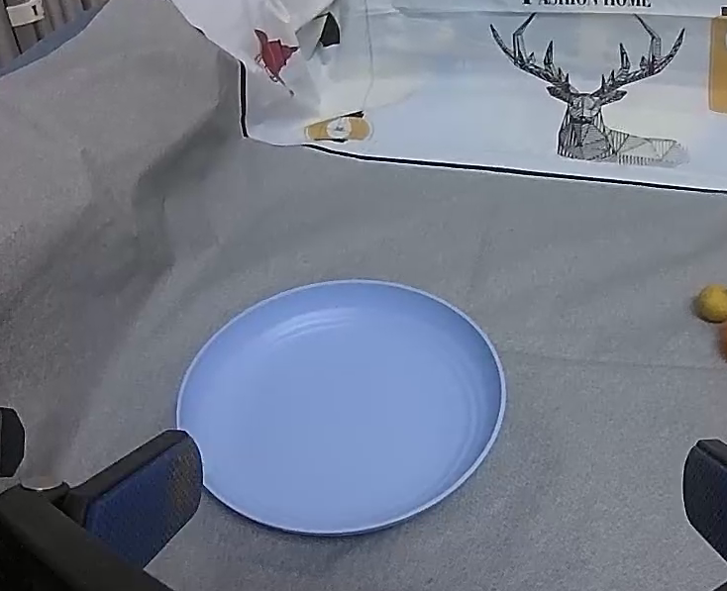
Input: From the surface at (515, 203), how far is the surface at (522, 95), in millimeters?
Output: ~163 mm
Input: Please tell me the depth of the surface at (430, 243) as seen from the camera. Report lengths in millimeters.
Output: ~555 mm
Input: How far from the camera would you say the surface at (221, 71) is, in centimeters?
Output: ~58.8 cm
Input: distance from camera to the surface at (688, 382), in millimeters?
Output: ~422 mm
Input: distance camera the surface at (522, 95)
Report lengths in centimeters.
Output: ~68.6 cm
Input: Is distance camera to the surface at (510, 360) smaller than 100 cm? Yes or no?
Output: yes
